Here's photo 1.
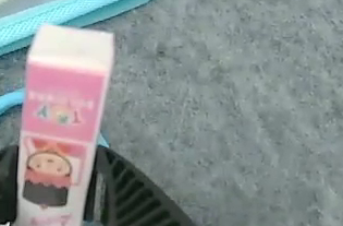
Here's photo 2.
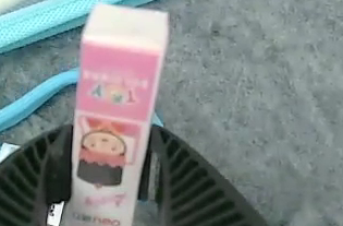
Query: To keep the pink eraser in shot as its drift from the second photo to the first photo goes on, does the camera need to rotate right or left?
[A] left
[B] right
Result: A
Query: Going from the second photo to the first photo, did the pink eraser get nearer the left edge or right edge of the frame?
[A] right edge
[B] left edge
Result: B
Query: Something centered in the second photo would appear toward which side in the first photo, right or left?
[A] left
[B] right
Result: A
